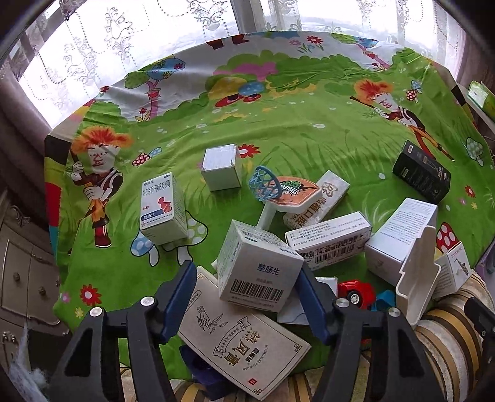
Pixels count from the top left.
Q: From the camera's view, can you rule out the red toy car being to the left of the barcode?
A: yes
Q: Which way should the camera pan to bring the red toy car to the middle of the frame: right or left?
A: right
